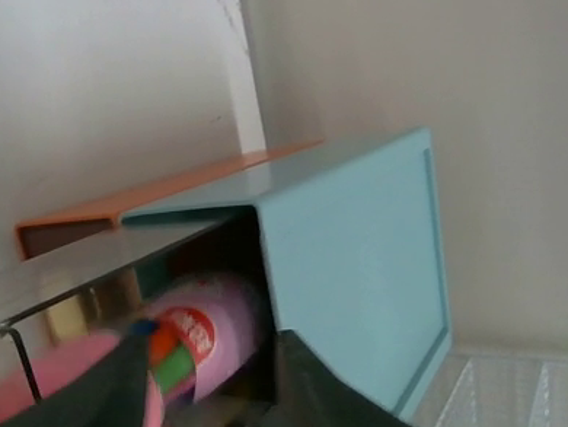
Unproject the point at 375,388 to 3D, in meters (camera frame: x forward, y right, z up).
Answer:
(0.302, 0.048, -0.092)

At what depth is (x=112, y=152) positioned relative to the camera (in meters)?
0.343

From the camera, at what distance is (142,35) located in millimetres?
374

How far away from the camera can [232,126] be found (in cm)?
45.9

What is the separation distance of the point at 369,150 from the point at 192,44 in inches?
6.89

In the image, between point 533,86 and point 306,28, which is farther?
point 306,28

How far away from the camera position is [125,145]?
35.3 centimetres

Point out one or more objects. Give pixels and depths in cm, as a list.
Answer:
- pink-purple tube (216, 331): 19.7 cm

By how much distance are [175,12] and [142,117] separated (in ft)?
0.286

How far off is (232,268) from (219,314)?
1.14 inches

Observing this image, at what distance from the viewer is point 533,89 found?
432mm

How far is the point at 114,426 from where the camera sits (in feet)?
0.322

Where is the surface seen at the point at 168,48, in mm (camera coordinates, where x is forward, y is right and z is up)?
(397, -79, 111)

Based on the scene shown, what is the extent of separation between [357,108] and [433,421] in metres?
0.254

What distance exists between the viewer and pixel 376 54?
1.565 feet

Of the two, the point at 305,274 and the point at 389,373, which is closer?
the point at 305,274

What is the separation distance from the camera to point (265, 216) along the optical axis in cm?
21.0

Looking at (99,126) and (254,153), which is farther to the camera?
(254,153)
